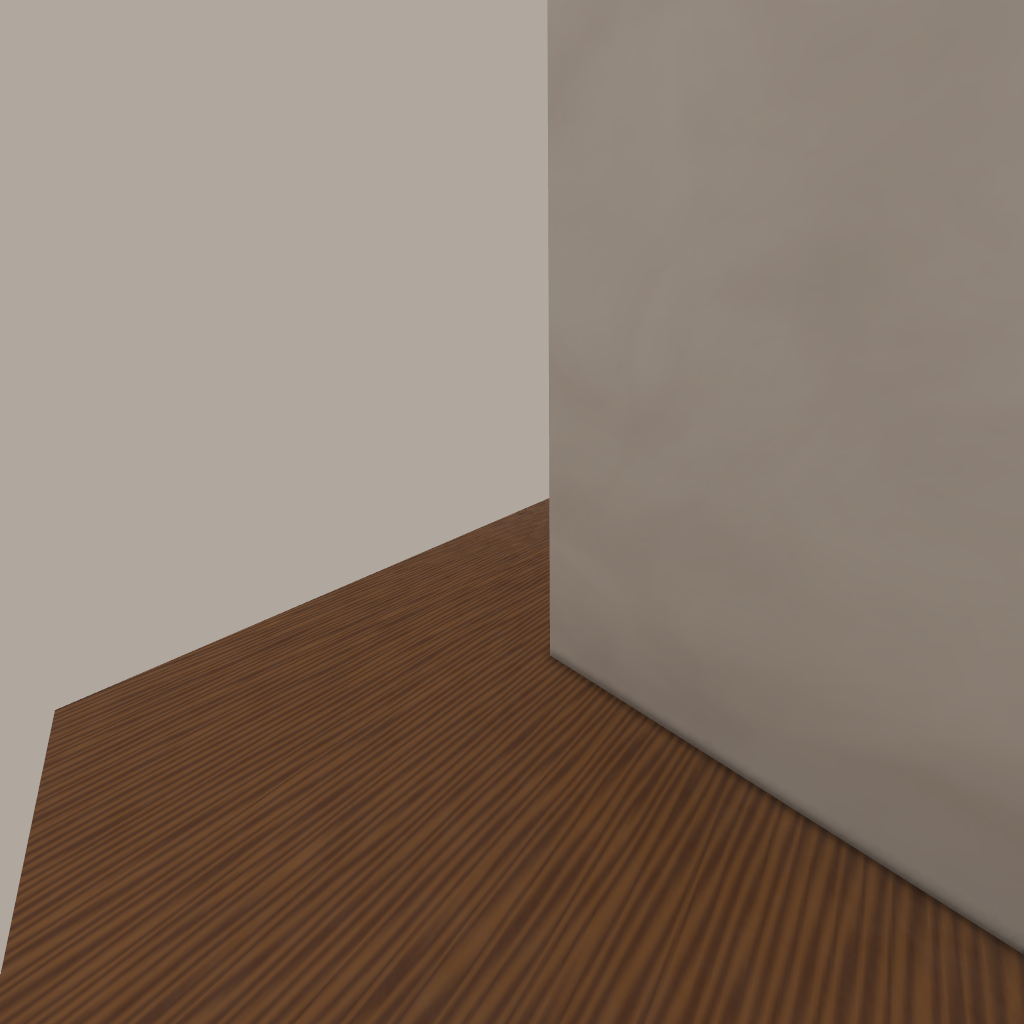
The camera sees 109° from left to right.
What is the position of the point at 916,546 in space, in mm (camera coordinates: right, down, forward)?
(603, 51, 536)

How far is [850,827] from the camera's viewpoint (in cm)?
71.9

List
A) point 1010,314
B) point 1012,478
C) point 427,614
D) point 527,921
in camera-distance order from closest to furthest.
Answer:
point 1010,314 < point 1012,478 < point 527,921 < point 427,614

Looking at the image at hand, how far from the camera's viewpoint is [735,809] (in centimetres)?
79.5

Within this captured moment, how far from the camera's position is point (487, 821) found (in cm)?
79.4

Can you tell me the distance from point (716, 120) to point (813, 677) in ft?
3.154

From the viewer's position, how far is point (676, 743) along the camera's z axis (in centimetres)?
93.7

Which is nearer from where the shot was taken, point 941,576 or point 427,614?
point 941,576

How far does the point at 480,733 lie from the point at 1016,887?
0.980m

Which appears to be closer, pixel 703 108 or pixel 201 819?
pixel 703 108

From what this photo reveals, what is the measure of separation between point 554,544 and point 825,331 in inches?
28.70

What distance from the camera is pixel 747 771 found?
2.765ft

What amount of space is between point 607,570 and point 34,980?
50.68 inches

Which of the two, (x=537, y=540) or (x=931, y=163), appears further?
(x=537, y=540)

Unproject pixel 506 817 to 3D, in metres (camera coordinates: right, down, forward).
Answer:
(-0.012, 0.680, 0.800)

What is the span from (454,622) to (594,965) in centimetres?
95.6

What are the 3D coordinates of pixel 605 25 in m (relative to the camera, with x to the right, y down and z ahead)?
(0.159, -0.828, 0.612)

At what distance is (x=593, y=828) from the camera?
0.774 metres

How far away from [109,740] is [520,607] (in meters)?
1.289

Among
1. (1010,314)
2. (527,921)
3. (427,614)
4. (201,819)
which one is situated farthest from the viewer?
(427,614)

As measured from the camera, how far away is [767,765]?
804 millimetres

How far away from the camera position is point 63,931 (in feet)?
2.173

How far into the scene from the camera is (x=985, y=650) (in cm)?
51.8
